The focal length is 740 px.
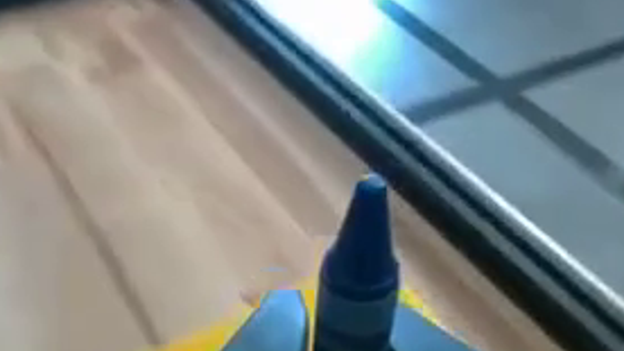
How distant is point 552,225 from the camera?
1.548 meters

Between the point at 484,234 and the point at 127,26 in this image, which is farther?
the point at 127,26

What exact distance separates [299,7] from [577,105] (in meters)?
0.832

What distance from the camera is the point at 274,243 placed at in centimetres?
33.3

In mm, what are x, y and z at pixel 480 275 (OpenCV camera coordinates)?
(73, 44, 324)

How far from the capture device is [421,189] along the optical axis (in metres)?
0.348

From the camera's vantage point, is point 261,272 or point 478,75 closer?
point 261,272

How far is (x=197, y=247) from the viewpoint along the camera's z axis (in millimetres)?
329

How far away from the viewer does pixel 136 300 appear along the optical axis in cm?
30.4

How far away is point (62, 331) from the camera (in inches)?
11.40

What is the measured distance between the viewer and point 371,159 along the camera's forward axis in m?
0.375

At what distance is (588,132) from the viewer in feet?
5.903

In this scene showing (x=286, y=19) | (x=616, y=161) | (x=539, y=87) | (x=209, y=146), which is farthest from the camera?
(x=539, y=87)

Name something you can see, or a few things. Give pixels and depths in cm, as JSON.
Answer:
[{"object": "crayon", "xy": [362, 257], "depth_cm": 8.1}]

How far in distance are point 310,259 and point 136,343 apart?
0.085m

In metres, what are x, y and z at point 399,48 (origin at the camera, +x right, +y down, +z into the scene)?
(0.235, -0.345, 2.058)

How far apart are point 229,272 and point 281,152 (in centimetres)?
8.6

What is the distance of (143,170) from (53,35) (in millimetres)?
153
